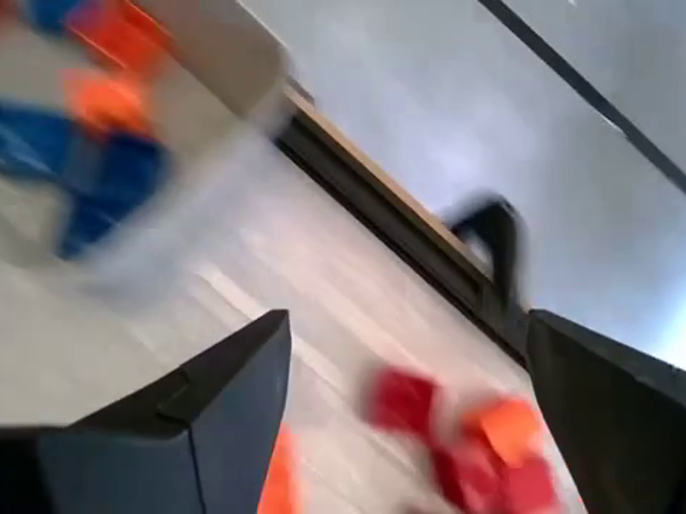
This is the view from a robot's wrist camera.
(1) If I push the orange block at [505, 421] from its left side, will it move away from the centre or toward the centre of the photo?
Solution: away from the centre
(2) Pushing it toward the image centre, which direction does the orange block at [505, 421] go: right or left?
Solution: left
